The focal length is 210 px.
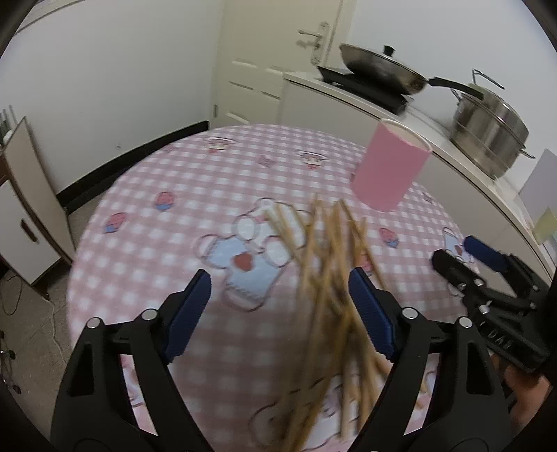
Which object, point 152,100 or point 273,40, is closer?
point 273,40

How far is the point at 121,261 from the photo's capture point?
16.0cm

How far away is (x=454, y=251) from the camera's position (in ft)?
0.824

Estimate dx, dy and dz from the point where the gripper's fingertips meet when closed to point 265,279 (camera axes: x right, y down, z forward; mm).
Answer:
(-13, 22, 53)

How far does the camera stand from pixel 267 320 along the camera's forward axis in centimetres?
15.8

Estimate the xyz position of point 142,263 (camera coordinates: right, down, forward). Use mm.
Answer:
(-127, 45, 166)

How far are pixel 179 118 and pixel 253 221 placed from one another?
1567mm

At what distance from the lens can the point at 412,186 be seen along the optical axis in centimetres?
34.8

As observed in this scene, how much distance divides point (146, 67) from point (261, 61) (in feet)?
2.422

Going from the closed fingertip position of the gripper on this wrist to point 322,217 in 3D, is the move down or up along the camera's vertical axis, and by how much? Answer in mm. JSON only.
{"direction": "up", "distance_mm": 32}

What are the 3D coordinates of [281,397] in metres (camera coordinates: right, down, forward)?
(0.001, 0.133, 0.114)

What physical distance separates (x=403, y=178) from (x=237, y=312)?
0.782 feet

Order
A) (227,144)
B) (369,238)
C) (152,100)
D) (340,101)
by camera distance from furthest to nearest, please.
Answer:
(152,100) → (340,101) → (227,144) → (369,238)

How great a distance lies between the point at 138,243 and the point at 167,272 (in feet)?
0.154

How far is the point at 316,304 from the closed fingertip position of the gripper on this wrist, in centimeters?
6.9

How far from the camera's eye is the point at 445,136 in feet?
1.726

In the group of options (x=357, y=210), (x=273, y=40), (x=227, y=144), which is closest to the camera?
(x=357, y=210)

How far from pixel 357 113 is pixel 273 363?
0.546m

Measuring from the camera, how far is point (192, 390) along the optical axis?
0.350ft

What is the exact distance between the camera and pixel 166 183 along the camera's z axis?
0.787 ft

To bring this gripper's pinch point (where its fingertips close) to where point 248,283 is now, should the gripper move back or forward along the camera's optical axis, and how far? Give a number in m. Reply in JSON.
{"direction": "forward", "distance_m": 0.047}

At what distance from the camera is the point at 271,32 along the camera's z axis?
89.3cm

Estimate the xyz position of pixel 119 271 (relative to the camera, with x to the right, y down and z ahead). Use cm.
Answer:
(-15.0, 5.3, 15.3)

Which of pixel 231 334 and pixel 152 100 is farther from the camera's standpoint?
pixel 152 100

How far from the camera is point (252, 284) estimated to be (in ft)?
0.585

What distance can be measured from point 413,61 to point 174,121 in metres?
1.564
